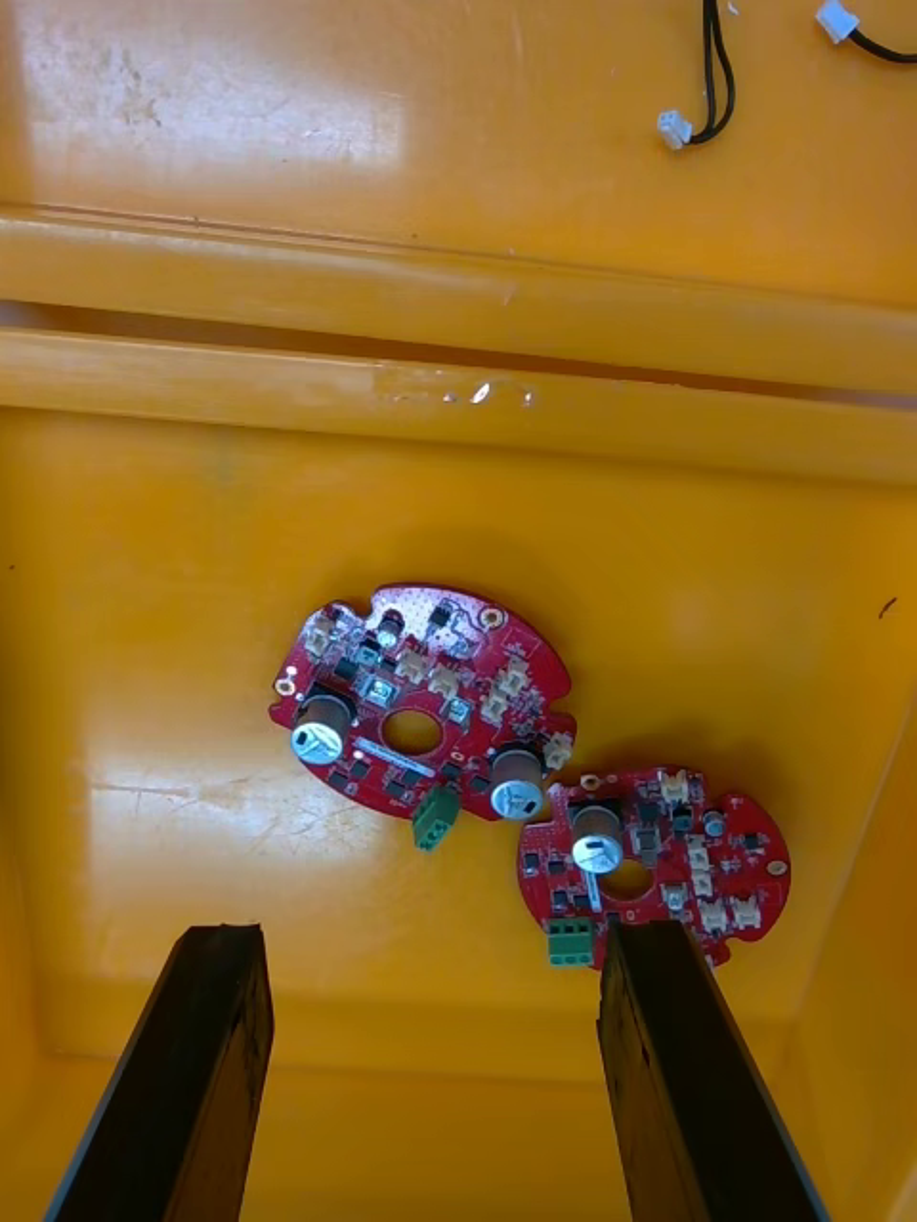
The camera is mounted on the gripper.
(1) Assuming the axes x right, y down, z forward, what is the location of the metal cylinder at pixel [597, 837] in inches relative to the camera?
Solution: (1.9, 3.0, 9.3)
